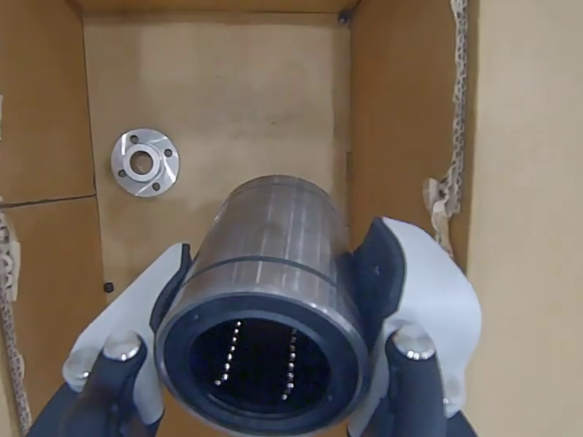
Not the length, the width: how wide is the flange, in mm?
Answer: 55 millimetres
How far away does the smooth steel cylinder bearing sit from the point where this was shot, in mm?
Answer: 112 millimetres
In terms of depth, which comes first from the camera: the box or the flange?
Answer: the box
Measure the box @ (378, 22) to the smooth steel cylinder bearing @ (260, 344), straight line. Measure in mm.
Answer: 254 millimetres
